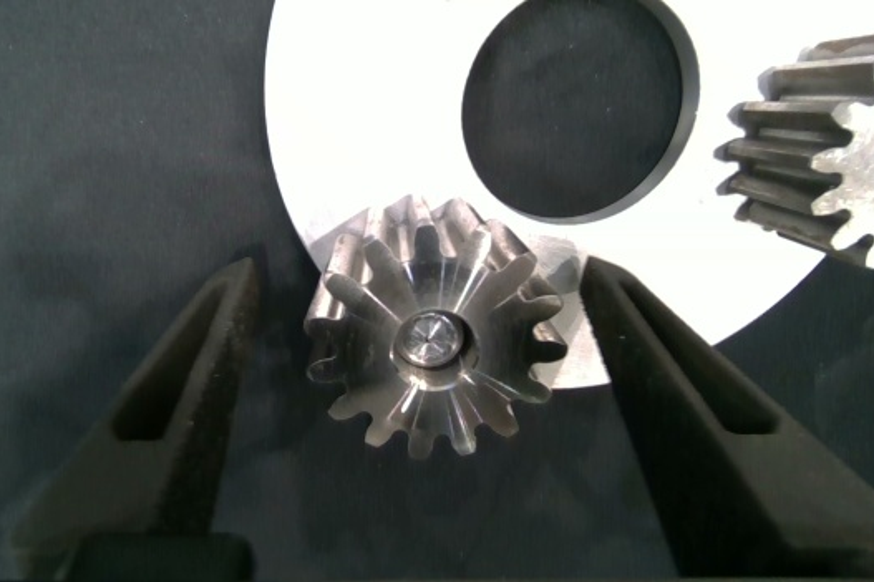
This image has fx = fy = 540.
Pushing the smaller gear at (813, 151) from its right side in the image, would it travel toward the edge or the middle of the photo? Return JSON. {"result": "the middle"}
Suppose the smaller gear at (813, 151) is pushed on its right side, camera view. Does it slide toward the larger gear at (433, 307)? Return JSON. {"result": "yes"}
